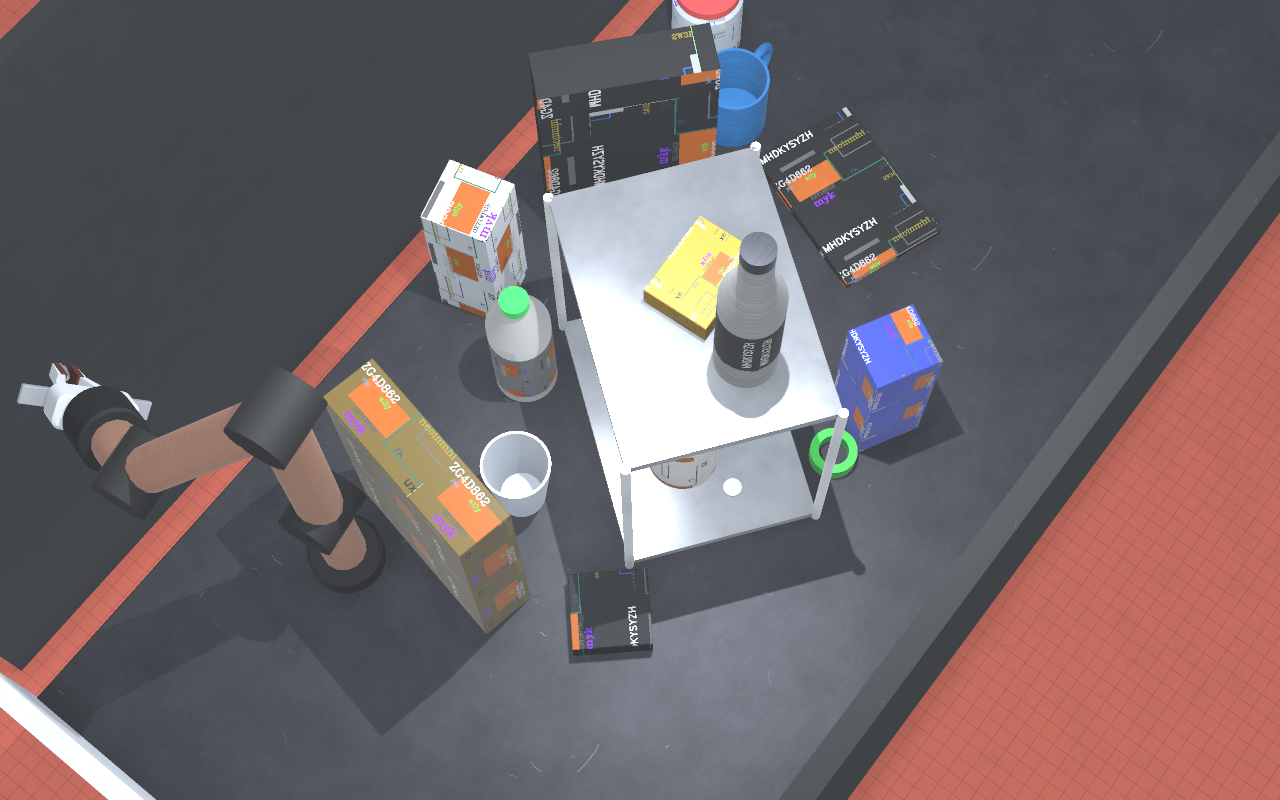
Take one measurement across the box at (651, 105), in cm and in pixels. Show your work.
Actual size: about 18.4 cm
Edge pixels: (536, 125), (718, 94)
Size in the image = sqrt((718 - 536)^2 + (125 - 94)^2) = 185 px
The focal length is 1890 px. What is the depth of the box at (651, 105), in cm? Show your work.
Depth = focal length * actual size / size in the image = 1890 * 18.4 / 185 = 188.0 cm
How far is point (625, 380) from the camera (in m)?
1.703
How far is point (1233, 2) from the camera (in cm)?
219.9
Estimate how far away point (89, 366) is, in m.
2.369
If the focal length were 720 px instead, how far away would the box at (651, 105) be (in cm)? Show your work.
Depth = focal length * actual size / size in the image = 720 * 18.4 / 185 = 71.6 cm
